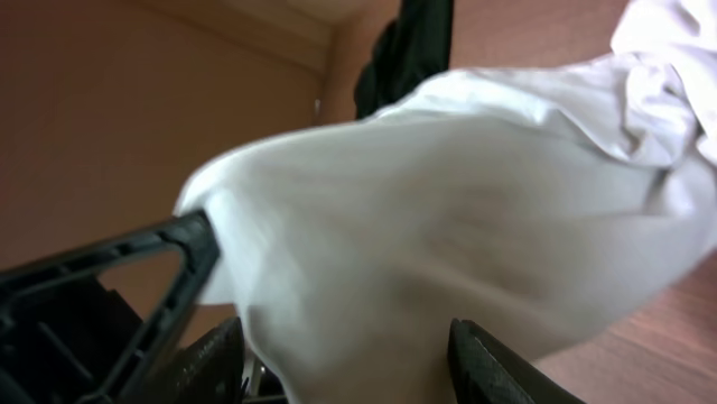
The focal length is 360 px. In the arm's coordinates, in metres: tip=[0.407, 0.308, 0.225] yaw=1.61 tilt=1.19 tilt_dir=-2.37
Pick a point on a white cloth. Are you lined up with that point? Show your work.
White cloth: at (504, 207)
Going straight down, the gripper lands at: (406, 334)
Gap right in the image ≈ 0.003 m
Gap up in the image ≈ 0.045 m
Image right, in the arm's axes = (cos(yaw), sin(yaw)) = (cos(1.61), sin(1.61)) = (-0.039, 0.999)
Image up, in the arm's axes = (-sin(yaw), cos(yaw)) = (-0.999, -0.039)
Move = gap right · image right + gap up · image up = 0.003 · (-0.039, 0.999) + 0.045 · (-0.999, -0.039) = (-0.045, 0.001) m
New position = tip + move = (0.407, 0.308) + (-0.045, 0.001) = (0.362, 0.309) m
Length of the move = √((-0.045)² + 0.001²) = 0.045 m
Lined up (within 0.02 m)? 0.045 ≥ 0.02, so no
